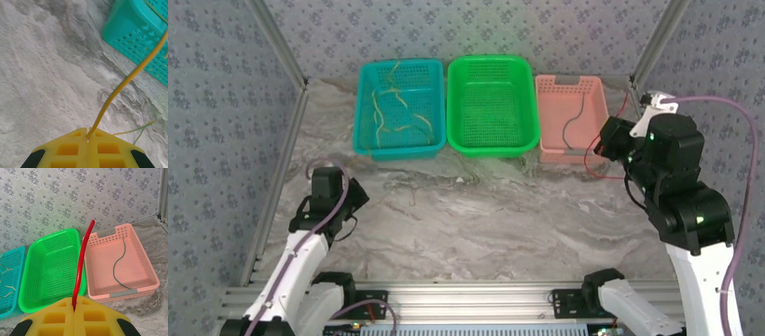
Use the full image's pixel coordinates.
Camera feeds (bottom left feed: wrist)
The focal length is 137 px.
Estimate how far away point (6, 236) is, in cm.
72.2
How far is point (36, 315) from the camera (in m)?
0.068
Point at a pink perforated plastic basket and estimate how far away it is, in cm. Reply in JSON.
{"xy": [103, 266], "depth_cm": 57.5}
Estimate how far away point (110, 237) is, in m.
0.613
